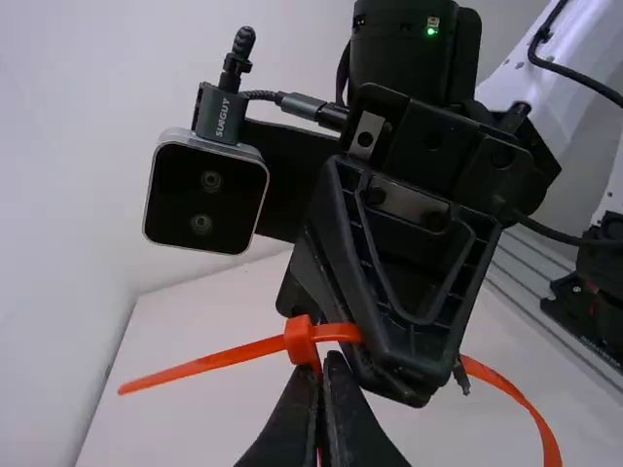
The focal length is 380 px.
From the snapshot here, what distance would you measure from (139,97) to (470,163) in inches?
30.26

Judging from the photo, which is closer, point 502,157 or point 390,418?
point 502,157

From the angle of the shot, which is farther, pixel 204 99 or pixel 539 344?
pixel 539 344

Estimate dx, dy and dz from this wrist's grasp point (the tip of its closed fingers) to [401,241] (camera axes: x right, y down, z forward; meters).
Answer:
(0.027, -0.033, 0.033)

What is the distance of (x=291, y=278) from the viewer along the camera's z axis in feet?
0.51

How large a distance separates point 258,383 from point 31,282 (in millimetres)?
378

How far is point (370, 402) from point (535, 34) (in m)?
0.44

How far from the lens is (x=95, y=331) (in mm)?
697

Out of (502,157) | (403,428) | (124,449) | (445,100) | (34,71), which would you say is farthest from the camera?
(34,71)

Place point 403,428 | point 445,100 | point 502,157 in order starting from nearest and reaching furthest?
point 502,157, point 445,100, point 403,428

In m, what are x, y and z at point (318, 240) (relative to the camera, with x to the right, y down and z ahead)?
(0.000, 0.001, 0.126)

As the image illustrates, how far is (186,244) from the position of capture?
147 mm

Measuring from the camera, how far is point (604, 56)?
256mm

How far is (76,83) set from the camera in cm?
70.2

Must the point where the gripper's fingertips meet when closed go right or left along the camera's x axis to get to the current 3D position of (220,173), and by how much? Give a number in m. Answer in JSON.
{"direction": "left", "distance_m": 0.037}

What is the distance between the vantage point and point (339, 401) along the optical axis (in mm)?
69

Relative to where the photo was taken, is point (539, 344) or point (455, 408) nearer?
point (455, 408)

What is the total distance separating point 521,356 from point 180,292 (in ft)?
2.29

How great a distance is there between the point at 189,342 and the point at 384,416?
390mm

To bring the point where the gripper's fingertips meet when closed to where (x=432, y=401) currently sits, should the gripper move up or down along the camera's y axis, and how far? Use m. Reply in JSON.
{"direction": "down", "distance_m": 0.174}

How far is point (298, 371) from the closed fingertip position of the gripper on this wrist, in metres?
0.01

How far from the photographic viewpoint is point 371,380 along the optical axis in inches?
3.10

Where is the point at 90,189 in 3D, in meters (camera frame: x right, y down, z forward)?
(-0.477, -0.100, 0.783)

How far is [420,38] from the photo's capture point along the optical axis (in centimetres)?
18.8

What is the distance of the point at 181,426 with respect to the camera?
20.90 inches

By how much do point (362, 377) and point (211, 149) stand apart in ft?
0.31

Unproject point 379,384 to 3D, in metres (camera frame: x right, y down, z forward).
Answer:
(0.012, 0.030, 0.078)
